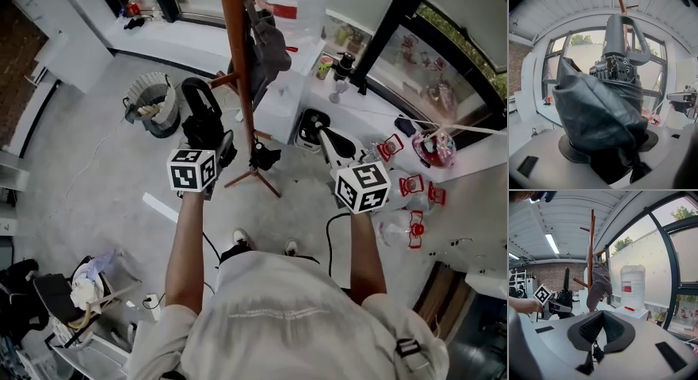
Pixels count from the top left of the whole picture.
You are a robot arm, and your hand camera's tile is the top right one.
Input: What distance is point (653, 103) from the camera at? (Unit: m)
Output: 1.170 meters
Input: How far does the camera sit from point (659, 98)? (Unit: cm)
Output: 99.5 centimeters
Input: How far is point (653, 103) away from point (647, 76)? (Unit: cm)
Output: 78.3 centimeters
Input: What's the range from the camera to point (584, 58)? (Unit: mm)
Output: 1121 millimeters
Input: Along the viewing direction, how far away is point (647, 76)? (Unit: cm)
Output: 103.8 centimeters
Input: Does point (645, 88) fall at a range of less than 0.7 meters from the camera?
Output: no
